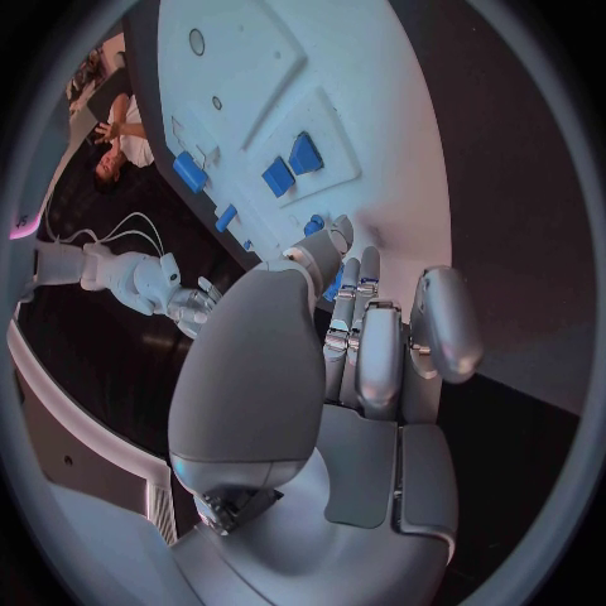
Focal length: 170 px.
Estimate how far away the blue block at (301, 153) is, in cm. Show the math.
True size: about 2.0 cm
Opposite edges: (295, 140), (310, 171)
Size in pixels = sqrt((310 - 295)^2 + (171 - 140)^2) = 34 px
Depth = focal length * true size / size in pixels = 170 * 2.0 / 34 = 10.0 cm
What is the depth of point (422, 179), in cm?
7.6
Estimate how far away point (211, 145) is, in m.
0.15
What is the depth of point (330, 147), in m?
0.09
